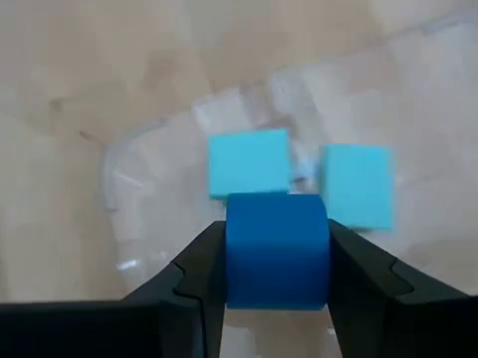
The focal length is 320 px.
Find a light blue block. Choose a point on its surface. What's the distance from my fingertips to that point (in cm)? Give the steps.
Where the fingertips would meet: pixel (272, 237), depth ≈ 10.9 cm
Light blue block: pixel (249, 154), depth ≈ 14.3 cm
Forward = object depth - fingertip depth = 14.3 - 10.9 = 3.4 cm
Right of the fingertips ≈ -0.7 cm
Down from the fingertips ≈ -3.1 cm
Distance = √(forward² + right² + down²) = √(3.4² + (-0.7)² + (-3.1)²) = 4.7 cm
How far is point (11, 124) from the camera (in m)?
0.186
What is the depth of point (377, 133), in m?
0.160
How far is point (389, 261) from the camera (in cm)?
7.5
